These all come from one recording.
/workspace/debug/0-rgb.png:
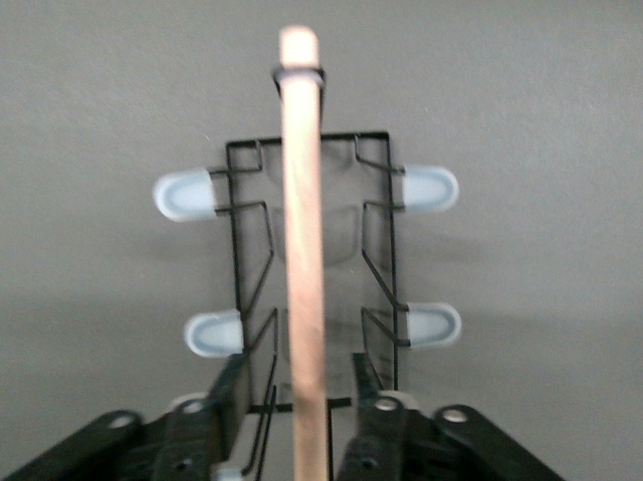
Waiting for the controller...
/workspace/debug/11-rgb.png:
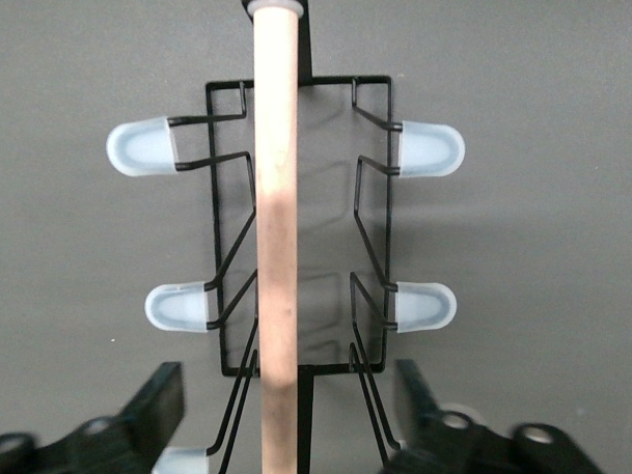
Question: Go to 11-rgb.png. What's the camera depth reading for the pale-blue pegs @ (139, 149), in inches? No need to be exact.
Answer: 6 in

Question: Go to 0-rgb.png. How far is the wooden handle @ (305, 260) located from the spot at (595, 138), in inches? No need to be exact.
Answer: 12 in

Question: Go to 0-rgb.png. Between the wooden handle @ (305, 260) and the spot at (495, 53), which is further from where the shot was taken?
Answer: the spot at (495, 53)

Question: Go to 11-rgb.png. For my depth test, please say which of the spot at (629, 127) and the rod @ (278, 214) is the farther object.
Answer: the spot at (629, 127)

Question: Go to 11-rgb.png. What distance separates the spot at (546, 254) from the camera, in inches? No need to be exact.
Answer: 12 in

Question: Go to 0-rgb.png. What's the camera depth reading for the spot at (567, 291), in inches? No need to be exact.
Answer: 13 in

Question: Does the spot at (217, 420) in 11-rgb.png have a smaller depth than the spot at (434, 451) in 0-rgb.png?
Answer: no

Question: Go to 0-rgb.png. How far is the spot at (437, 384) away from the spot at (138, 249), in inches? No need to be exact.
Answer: 11 in

